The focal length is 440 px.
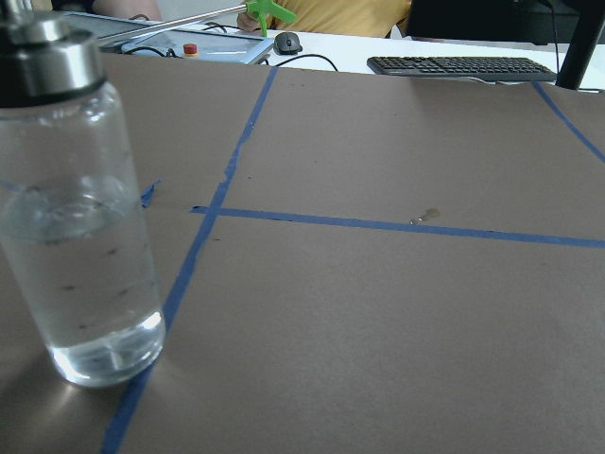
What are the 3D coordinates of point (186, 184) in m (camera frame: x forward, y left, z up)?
(0.392, 0.105, 0.036)

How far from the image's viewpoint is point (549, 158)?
48.0 centimetres

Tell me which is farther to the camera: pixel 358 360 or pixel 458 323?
pixel 458 323

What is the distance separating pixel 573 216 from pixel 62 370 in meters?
0.41

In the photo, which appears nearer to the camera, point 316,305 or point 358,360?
point 358,360

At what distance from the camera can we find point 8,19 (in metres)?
0.14

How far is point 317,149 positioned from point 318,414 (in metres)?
0.30

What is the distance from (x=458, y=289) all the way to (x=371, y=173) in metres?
0.16

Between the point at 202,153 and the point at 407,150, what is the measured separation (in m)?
0.22

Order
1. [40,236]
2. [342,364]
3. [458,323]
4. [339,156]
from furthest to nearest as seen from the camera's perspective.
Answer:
[339,156] > [458,323] > [342,364] > [40,236]

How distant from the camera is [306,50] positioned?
1124 mm

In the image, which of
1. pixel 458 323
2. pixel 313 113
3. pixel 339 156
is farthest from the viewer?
pixel 313 113

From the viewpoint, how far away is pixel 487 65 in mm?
1055

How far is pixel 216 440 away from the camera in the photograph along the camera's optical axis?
0.21 metres

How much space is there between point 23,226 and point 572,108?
2.220 feet

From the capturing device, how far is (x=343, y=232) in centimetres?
34.9

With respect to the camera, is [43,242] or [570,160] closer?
[43,242]

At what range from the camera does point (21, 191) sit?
159 mm

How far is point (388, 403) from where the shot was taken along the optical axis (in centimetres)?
23.1

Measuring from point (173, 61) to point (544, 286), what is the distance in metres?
0.60

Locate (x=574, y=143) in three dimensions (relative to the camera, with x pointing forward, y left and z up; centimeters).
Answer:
(51.7, -32.1, 9.8)

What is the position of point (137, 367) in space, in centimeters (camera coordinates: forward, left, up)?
(22.7, 8.6, -7.4)

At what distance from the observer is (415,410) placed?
0.750 ft
